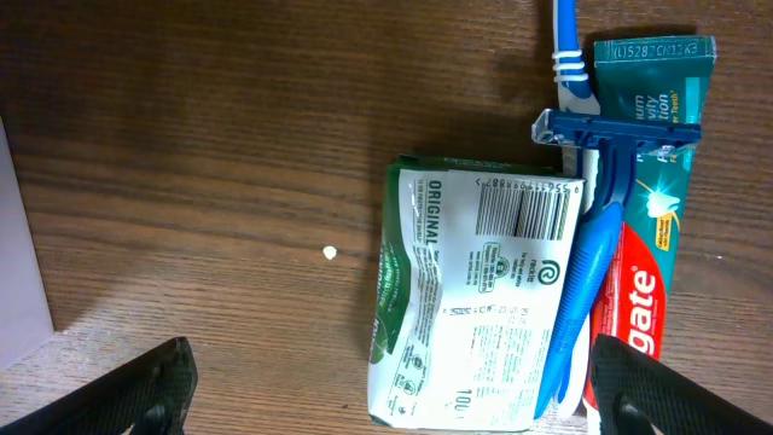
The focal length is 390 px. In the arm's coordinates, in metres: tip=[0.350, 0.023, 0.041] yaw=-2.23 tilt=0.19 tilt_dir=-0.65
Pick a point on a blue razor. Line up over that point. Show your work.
Blue razor: at (623, 139)
Where the gripper would land: (383, 297)
Offset right in the image: about 0.066 m
Offset up in the image: about 0.051 m
Image right, in the arm's axes = (cos(yaw), sin(yaw)) = (cos(-2.23), sin(-2.23)) = (-0.612, -0.790)
Image up, in the arm's axes = (-sin(yaw), cos(yaw)) = (0.790, -0.612)
Move = offset right * image right + offset up * image up = 0.066 * (-0.612, -0.790) + 0.051 * (0.790, -0.612) = (0.000, -0.083) m
Target = tip + move = (0.350, 0.023) + (0.000, -0.083) = (0.350, -0.060) m
Length of the move = sqrt(0.000^2 + (-0.083)^2) = 0.083 m
Lined up before the move (within 0.02 m)? 0.083 >= 0.02, so no
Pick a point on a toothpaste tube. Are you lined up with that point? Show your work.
Toothpaste tube: at (654, 70)
Where the gripper would land: (383, 297)
Offset right in the image: about 0.081 m
Offset up in the image: about 0.072 m
Image right, in the arm's axes = (cos(yaw), sin(yaw)) = (cos(-2.23), sin(-2.23)) = (-0.612, -0.790)
Image up, in the arm's axes = (-sin(yaw), cos(yaw)) = (0.790, -0.612)
Move = offset right * image right + offset up * image up = 0.081 * (-0.612, -0.790) + 0.072 * (0.790, -0.612) = (0.007, -0.108) m
Target = tip + move = (0.350, 0.023) + (0.007, -0.108) = (0.357, -0.085) m
Length of the move = sqrt(0.007^2 + (-0.108)^2) = 0.108 m
Lined up (within 0.02 m)? 0.108 >= 0.02, so no
